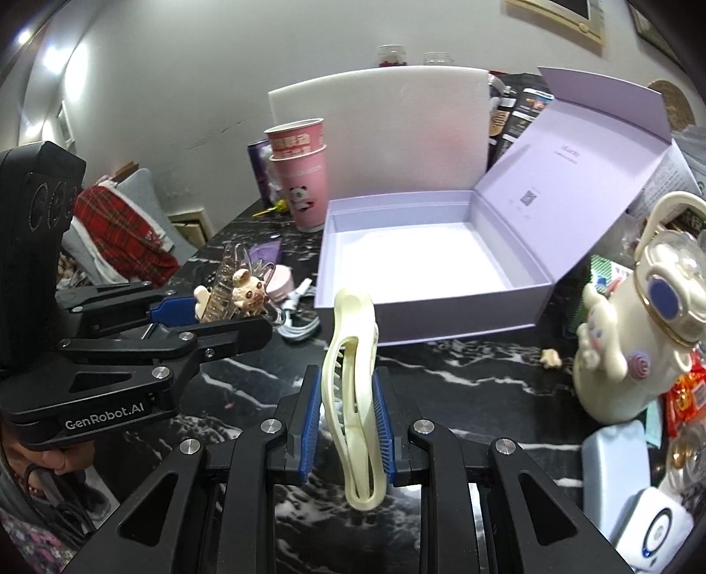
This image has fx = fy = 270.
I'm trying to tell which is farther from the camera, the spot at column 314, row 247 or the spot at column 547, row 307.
the spot at column 314, row 247
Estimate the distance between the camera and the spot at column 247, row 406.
22.6 cm
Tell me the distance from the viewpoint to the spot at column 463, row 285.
29.5 cm
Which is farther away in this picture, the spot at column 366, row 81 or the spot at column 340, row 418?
the spot at column 366, row 81
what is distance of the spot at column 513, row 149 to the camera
29.6 cm
